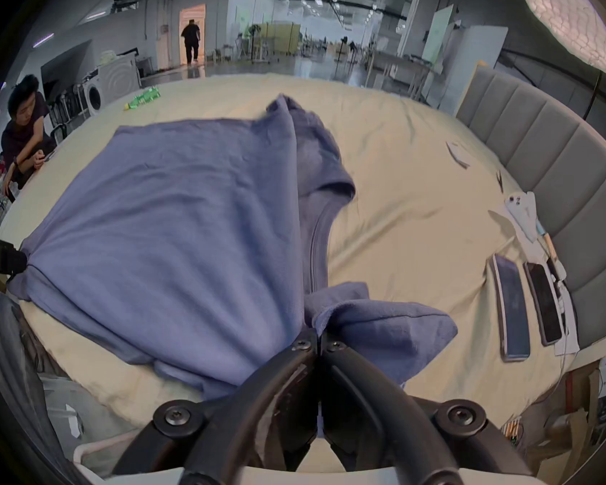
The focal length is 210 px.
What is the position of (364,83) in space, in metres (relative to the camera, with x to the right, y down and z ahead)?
(1.097, -3.029, 3.014)

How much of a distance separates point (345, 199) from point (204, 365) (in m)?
0.235

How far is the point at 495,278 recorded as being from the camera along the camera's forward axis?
0.649 feet

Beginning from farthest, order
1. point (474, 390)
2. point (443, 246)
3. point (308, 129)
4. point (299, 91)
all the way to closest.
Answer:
point (299, 91)
point (308, 129)
point (443, 246)
point (474, 390)

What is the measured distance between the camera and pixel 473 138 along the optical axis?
54.4 cm

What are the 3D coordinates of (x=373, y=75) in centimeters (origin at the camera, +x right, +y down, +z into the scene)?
(106.1, -268.9, 243.2)

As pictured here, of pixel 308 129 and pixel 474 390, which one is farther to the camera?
pixel 308 129

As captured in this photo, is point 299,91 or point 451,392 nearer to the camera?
point 451,392

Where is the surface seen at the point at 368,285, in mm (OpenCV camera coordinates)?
(64, 43, 190)

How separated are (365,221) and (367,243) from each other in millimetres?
33

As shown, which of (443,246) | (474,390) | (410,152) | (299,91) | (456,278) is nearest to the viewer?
(474,390)

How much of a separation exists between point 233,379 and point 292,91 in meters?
0.712

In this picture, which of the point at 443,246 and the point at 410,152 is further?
the point at 410,152

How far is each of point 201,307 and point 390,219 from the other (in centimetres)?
23.1

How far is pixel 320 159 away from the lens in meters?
0.286

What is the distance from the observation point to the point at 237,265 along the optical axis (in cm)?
17.9

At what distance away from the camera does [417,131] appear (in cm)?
45.4

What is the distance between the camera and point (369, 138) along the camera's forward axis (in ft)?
1.227

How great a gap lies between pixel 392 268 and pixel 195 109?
58.2cm

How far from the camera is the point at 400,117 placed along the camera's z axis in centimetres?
50.8

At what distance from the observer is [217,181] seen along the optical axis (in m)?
0.253

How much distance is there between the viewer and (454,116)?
0.725 metres

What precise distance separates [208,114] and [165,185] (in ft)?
0.905
